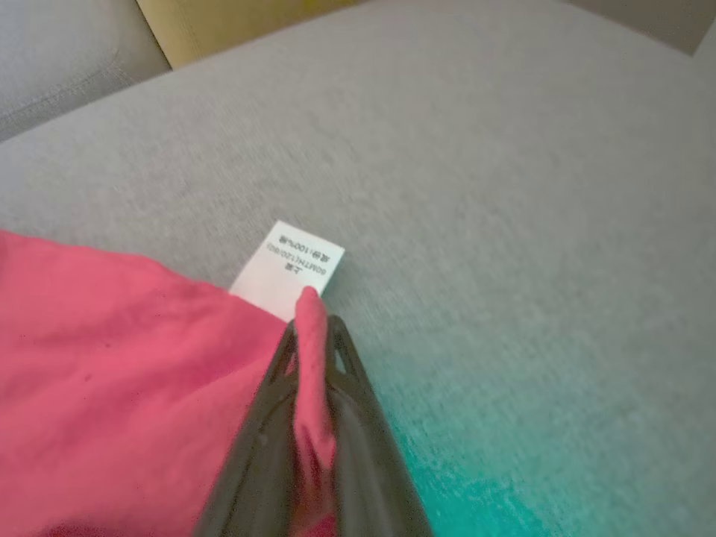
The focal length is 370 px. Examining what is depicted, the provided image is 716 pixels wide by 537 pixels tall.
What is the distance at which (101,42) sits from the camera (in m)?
0.38

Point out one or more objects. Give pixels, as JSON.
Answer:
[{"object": "tag", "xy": [288, 268]}]

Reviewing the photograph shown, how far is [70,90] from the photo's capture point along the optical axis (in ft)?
1.15

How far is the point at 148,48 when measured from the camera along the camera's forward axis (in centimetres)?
39.8

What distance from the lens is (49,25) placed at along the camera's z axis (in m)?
0.39

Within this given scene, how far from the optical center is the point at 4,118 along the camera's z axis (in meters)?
0.33

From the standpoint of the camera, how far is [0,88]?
1.098ft

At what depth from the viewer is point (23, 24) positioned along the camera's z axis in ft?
1.27
